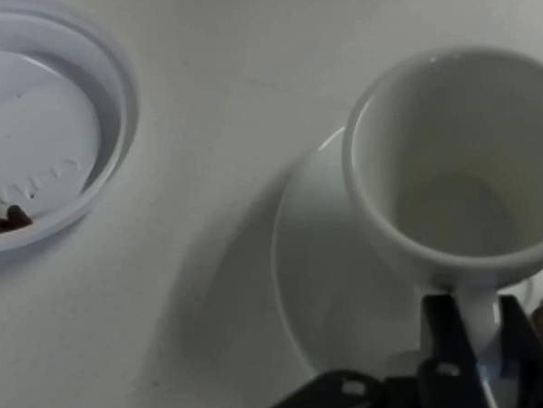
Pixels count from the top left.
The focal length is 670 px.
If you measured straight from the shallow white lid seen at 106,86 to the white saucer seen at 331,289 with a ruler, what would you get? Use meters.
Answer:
0.102 m
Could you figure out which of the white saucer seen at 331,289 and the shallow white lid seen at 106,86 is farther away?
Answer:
The shallow white lid
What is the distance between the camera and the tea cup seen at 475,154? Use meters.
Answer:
0.186 m
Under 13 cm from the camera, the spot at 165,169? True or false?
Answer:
False
